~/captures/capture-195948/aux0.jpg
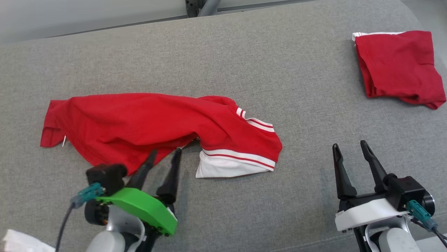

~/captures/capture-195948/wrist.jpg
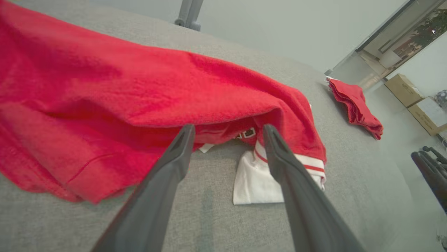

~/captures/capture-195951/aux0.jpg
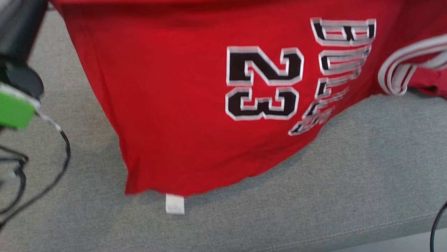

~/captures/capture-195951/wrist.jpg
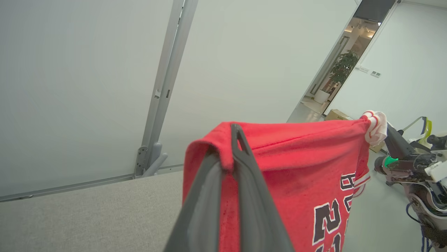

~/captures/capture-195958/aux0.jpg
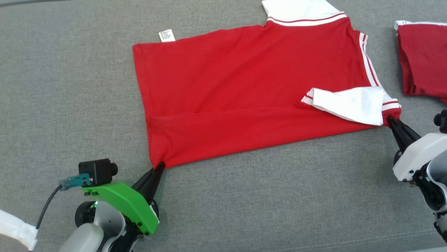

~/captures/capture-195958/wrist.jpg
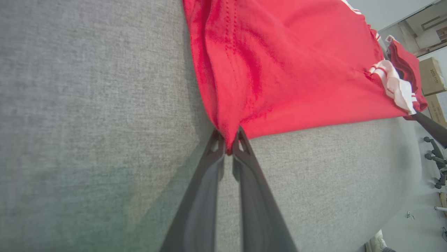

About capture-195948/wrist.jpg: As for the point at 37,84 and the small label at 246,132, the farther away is the small label at 246,132.
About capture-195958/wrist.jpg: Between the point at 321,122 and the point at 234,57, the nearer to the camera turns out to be the point at 234,57.
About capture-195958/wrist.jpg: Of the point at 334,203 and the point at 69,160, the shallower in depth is the point at 69,160.
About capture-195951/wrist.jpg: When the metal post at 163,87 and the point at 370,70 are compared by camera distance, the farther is the point at 370,70.
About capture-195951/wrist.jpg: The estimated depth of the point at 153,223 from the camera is 326 millimeters.
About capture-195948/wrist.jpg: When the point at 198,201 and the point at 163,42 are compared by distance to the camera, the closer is the point at 198,201.
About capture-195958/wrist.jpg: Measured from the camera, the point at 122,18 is 90 millimeters away.
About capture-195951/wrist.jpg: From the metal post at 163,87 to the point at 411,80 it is 3483 millimeters.
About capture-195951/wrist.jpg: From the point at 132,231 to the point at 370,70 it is 3721 millimeters.
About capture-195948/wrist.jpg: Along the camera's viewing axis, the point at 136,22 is 238 millimeters out.
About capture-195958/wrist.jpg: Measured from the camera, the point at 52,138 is 68 millimeters away.
